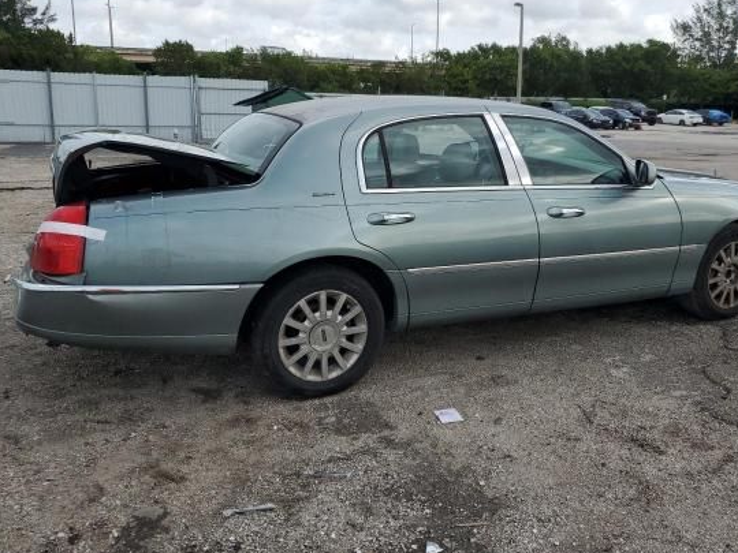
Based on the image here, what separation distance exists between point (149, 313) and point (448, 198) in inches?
66.1

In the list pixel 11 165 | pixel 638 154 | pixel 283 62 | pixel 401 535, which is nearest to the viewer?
pixel 401 535

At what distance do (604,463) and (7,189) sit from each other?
1178cm

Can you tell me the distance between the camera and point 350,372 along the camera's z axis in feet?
13.3

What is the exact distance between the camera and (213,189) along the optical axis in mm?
3691

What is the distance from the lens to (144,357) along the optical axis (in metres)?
4.62

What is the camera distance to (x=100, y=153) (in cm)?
382

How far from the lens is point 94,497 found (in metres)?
3.08

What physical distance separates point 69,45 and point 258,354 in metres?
57.0

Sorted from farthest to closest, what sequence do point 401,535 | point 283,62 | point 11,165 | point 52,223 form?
1. point 283,62
2. point 11,165
3. point 52,223
4. point 401,535

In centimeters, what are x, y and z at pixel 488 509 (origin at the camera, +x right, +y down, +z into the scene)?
(48, 93, 301)

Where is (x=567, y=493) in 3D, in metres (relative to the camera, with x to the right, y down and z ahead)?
(0.82, 0.90, 3.13)

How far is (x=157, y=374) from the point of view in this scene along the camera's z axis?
4360mm

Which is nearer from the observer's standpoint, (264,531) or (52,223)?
(264,531)

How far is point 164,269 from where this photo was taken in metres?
3.54

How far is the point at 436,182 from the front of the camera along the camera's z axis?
4164 millimetres

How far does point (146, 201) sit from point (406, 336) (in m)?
2.10

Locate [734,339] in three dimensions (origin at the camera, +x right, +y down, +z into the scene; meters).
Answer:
(2.42, 0.42, 4.98)

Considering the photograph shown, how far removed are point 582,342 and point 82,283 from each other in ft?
10.2

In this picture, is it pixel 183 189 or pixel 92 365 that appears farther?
pixel 92 365

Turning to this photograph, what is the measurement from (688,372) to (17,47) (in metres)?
53.0

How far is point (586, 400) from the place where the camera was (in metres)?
4.03

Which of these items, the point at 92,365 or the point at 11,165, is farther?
the point at 11,165
